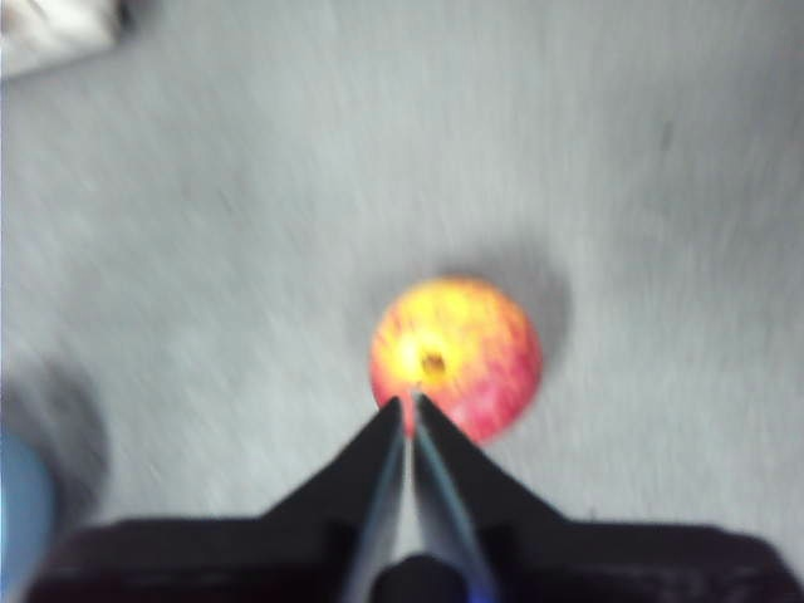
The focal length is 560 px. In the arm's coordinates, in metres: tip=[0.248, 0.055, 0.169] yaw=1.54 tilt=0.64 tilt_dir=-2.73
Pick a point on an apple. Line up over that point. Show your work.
Apple: pixel (456, 342)
Where the gripper would land: (486, 411)
Offset right in the image: about -0.012 m
Offset up in the image: about 0.028 m
Image right, in the arm's axes = (cos(yaw), sin(yaw)) = (cos(1.54), sin(1.54)) = (0.031, 1.000)
Image up, in the arm's axes = (-sin(yaw), cos(yaw)) = (-1.000, 0.031)
Move = offset right * image right + offset up * image up = -0.012 * (0.031, 1.000) + 0.028 * (-1.000, 0.031) = (-0.028, -0.011) m
New position = tip + move = (0.248, 0.055) + (-0.028, -0.011) = (0.220, 0.044) m
Distance to move = sqrt((-0.028)^2 + (-0.011)^2) = 0.030 m
Lined up before moving (within 0.02 m)? 0.030 >= 0.02, so no
